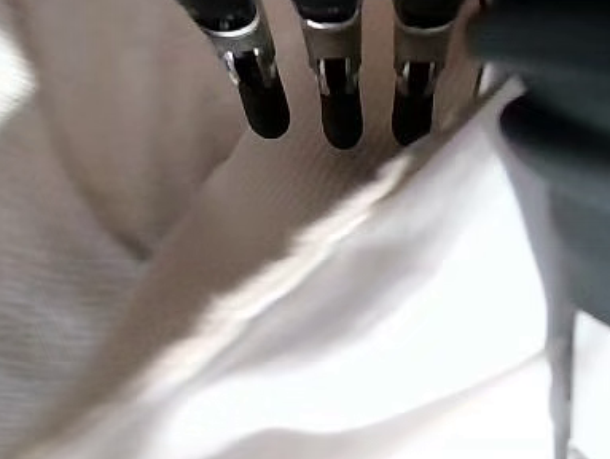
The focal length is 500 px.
Q1. Under 0.06 m from the camera, the surface at column 351, row 11? Answer yes or no.
A1. no

Q2. How much distance separates the camera from the surface at column 561, row 223? Roughly is fine. Reply in plain English.
A2. That's 0.08 m.

Q3. Say whether the surface at column 319, row 15 sits closer to the lens than the surface at column 478, row 21 does. Answer yes or no.
A3. no

Q4. Camera distance of the surface at column 591, row 11? Roughly is fine. Reply in plain English.
A4. I'd estimate 0.05 m.

Q5. Can you tell how far the surface at column 496, row 86 is from the camera? Roughly is fine. Reply in plain English.
A5. It's 0.10 m away.

Q6. At what distance from the camera does the surface at column 590, row 346 appear? Roughly is fine. Reply in plain English.
A6. Looks like 0.09 m.

Q7. Estimate the real-world distance between the surface at column 319, row 15 and the surface at column 561, row 223. Roughly is fine. Reply in plain English.
A7. Roughly 0.08 m in a straight line.

